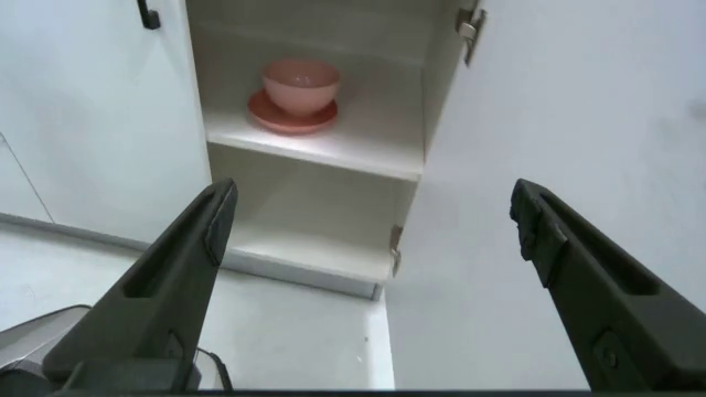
1. If this photo were printed on thin paper and viewed from the back against a light, which side would the black bar handle be on, right or left?
(A) right (B) left
A
2. If you cut the photo in half but wanted to keep the metal hinge, which half would you throw away, left or right?
(A) left (B) right
A
3. Does a push to the left in the image carry the black bar handle away from or toward the metal hinge?
(A) toward (B) away from
B
